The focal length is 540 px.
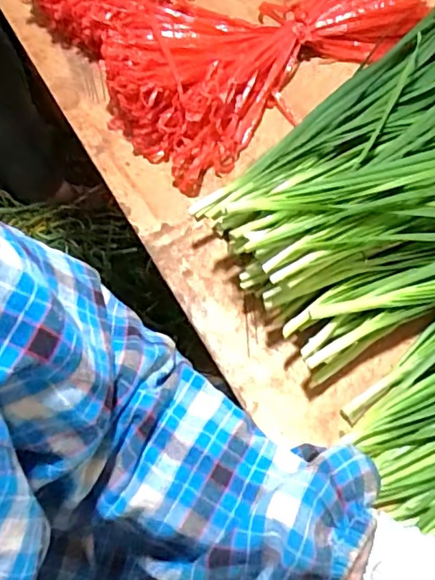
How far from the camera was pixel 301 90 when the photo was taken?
0.52 m

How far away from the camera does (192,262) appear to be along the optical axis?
0.46 m

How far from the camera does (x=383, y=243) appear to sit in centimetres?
38.1

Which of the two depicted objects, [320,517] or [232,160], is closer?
[320,517]

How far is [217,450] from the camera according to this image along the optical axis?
320 millimetres

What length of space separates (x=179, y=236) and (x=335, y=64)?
0.24m

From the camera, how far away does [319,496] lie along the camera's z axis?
0.29m

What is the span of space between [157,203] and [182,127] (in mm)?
76

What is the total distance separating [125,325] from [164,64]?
10.07 inches

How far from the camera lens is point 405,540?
0.30m

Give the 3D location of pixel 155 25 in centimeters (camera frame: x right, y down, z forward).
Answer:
(-5.7, -24.9, 49.3)

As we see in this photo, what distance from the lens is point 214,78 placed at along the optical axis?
47.4cm

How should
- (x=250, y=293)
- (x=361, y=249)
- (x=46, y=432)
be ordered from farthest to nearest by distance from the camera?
1. (x=250, y=293)
2. (x=361, y=249)
3. (x=46, y=432)

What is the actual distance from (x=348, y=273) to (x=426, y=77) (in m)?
0.21

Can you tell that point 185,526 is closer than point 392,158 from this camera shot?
Yes

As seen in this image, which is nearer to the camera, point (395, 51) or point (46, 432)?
point (46, 432)

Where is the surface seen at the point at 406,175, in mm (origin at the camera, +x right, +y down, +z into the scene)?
(136, -82, 371)

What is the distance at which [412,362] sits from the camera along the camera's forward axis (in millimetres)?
397

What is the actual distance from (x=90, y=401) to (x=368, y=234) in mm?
212

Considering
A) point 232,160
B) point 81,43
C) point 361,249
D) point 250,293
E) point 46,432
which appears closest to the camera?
point 46,432

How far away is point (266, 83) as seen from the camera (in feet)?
1.65

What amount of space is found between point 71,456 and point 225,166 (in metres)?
0.29

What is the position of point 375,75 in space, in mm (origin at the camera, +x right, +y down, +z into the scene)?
(147, -200, 476)
